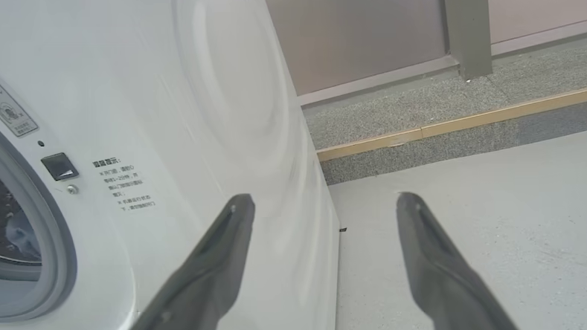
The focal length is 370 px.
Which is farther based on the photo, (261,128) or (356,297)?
(356,297)

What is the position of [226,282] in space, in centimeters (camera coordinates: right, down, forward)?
(-1.6, 2.8, 8.9)

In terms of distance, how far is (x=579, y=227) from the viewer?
638mm

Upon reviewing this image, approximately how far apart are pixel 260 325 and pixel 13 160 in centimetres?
26.0

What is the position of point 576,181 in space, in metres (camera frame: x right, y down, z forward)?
(0.604, 0.038, 0.729)

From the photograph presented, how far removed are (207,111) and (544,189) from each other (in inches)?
29.34

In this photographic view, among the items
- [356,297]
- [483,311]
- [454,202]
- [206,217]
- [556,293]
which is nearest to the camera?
[483,311]

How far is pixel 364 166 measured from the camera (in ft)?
3.261

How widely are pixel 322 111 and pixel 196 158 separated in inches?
36.26

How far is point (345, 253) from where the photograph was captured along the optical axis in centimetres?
79.6

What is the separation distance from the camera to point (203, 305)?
0.080m

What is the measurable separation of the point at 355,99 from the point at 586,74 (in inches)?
25.36

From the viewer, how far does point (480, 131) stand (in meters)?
0.896

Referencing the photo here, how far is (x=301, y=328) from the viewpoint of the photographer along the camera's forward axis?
47.8 cm

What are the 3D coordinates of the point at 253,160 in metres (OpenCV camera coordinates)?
(-0.047, -0.006, 0.435)

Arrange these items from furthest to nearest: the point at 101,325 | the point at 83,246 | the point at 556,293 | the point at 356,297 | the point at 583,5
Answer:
the point at 583,5, the point at 356,297, the point at 556,293, the point at 101,325, the point at 83,246

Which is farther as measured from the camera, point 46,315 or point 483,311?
point 46,315

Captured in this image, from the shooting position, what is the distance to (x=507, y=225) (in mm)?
700

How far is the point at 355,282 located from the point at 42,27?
25.26 inches

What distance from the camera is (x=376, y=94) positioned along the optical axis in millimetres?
1183

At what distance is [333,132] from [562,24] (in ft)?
2.631

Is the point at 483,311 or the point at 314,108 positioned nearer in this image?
the point at 483,311

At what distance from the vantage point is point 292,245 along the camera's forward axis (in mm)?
510
